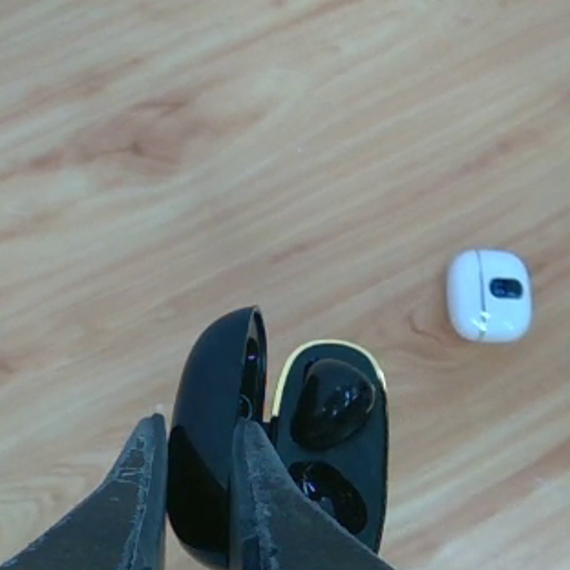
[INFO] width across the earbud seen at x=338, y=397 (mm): 14
